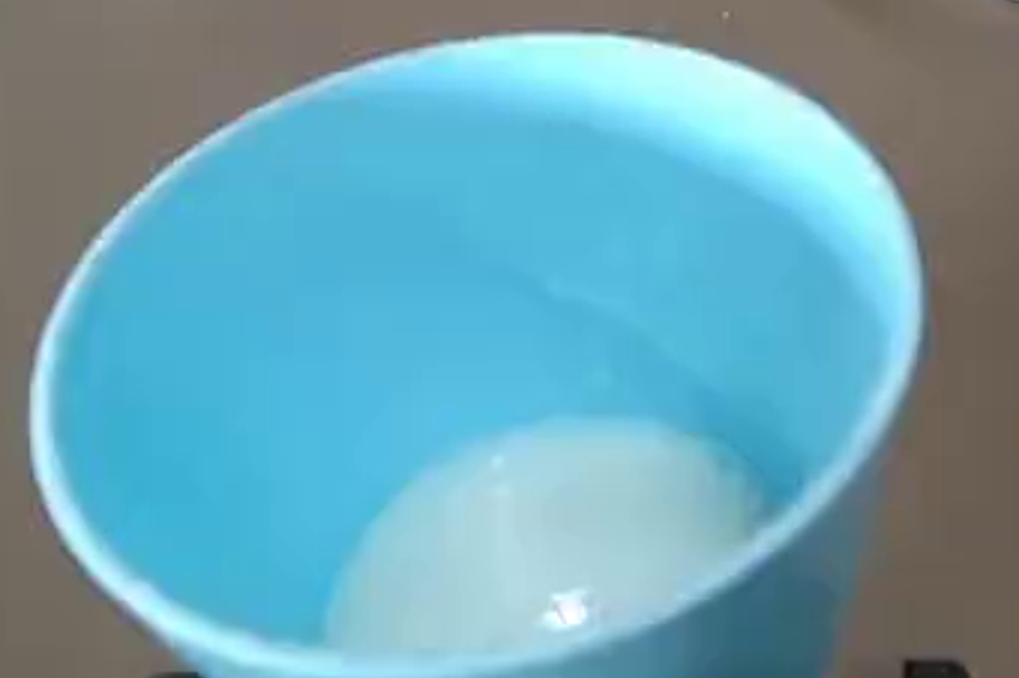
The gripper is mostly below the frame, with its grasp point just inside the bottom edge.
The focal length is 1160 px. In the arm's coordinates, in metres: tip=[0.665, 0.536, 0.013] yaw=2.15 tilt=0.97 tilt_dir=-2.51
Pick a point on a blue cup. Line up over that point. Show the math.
Blue cup: pixel (454, 247)
Where the gripper would land: (569, 675)
Offset right in the image ≈ -0.009 m
Offset up in the image ≈ 0.031 m
Image right, in the arm's axes = (cos(yaw), sin(yaw)) = (cos(2.15), sin(2.15)) = (-0.547, 0.837)
Image up, in the arm's axes = (-sin(yaw), cos(yaw)) = (-0.837, -0.547)
Move = offset right * image right + offset up * image up = -0.009 * (-0.547, 0.837) + 0.031 * (-0.837, -0.547) = (-0.021, -0.024) m
Goal = tip + move = (0.665, 0.536) + (-0.021, -0.024) = (0.644, 0.512) m
Distance to move = sqrt((-0.021)^2 + (-0.024)^2) = 0.032 m
Lined up to begin with (within 0.02 m)? 0.032 >= 0.02, so no
